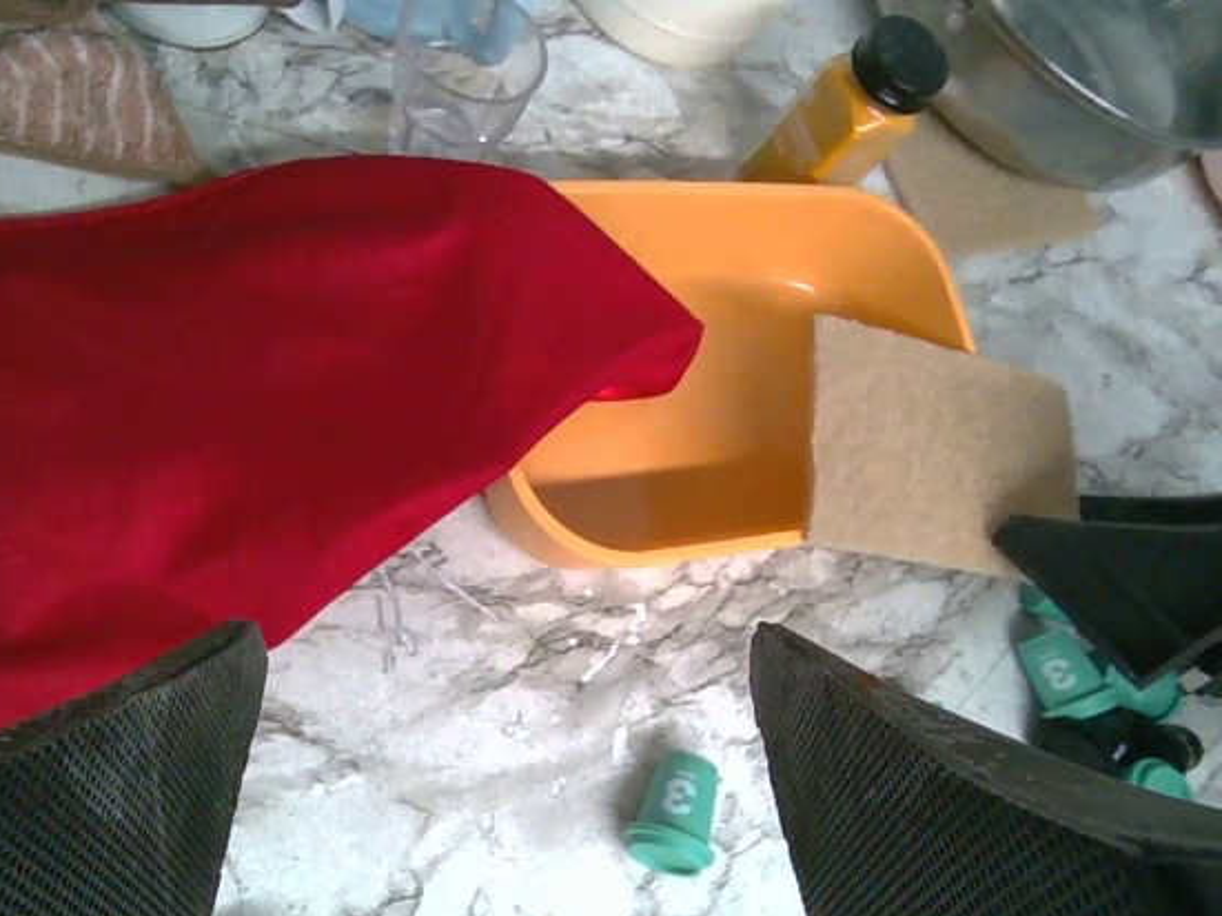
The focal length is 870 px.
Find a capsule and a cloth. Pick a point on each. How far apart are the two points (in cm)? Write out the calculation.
Capsule: pixel (675, 810), depth: about 34.5 cm
Cloth: pixel (136, 424), depth: about 31.8 cm
Offset in the image plane: about 25.2 cm
Depth offset = 34.5 - 31.8 = 2.7 cm
Total distance = sqrt(offset in the image plane^2 + depth offset^2) = sqrt(25.2^2 + 2.7^2) = 25.3 cm
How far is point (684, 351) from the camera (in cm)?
37.4
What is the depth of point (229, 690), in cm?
13.5
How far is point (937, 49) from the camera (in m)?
0.390
